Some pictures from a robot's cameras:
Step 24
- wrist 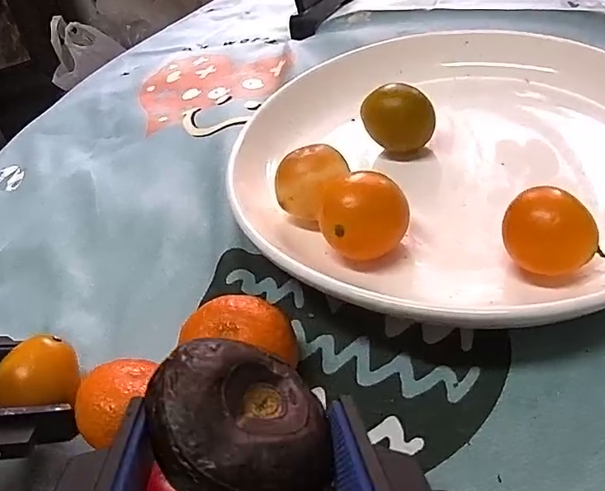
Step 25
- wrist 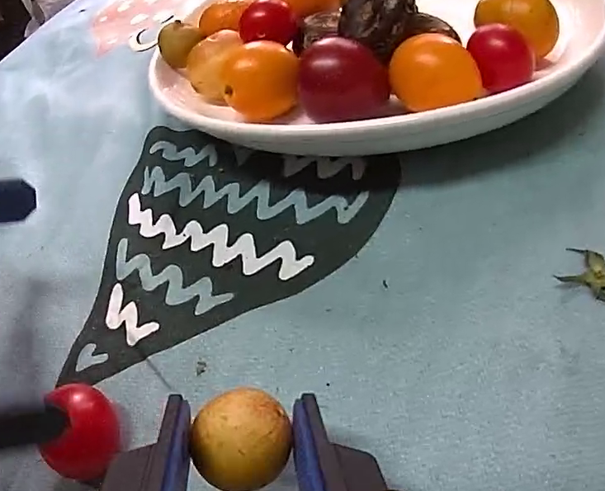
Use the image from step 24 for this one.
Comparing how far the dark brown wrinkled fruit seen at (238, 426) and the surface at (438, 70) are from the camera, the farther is the surface at (438, 70).
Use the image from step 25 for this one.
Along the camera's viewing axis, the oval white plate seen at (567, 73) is 16cm out.
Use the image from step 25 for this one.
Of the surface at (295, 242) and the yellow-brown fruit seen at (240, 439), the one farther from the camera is the surface at (295, 242).
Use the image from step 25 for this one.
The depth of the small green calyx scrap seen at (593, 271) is 14cm.
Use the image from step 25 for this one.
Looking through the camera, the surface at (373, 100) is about 20cm away.
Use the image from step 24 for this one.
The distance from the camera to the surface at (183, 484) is 10cm.
